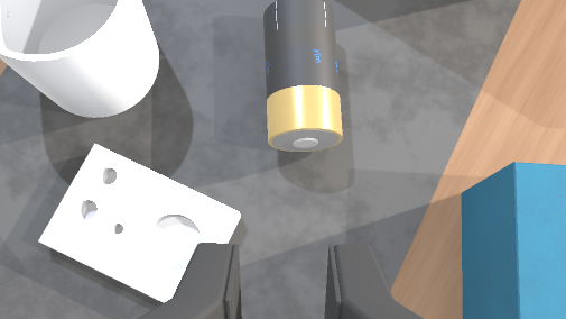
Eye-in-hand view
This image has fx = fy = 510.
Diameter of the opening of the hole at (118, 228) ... 0.5 cm
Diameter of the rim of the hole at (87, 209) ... 0.8 cm
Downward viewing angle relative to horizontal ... 74°
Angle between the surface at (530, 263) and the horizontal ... 0°
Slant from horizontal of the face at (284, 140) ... 90°
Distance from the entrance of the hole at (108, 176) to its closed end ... 0.6 cm
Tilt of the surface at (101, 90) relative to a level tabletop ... 88°
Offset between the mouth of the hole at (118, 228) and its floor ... 0.6 cm
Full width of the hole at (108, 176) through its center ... 0.8 cm
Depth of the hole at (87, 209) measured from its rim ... 0.6 cm
